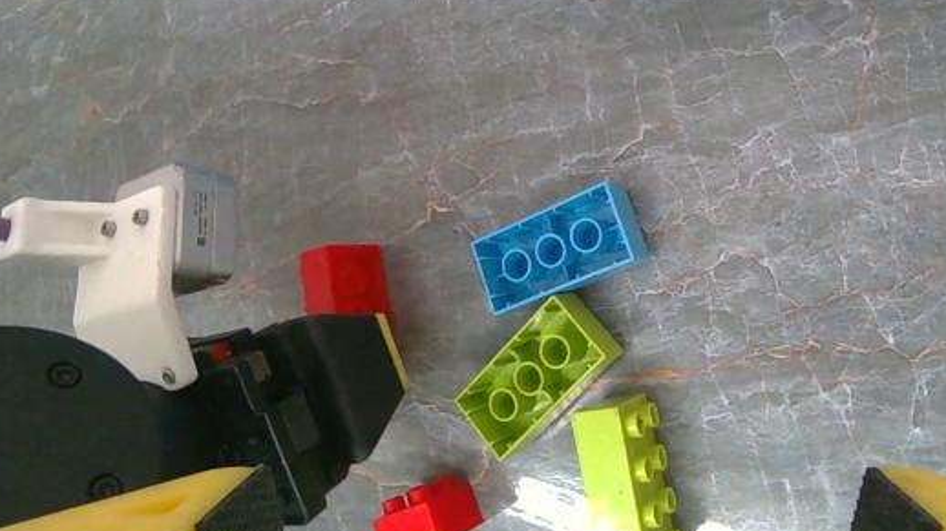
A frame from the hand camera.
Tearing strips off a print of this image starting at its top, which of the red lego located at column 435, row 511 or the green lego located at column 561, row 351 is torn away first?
the green lego
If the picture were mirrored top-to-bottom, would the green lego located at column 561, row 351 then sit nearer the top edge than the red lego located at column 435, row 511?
no
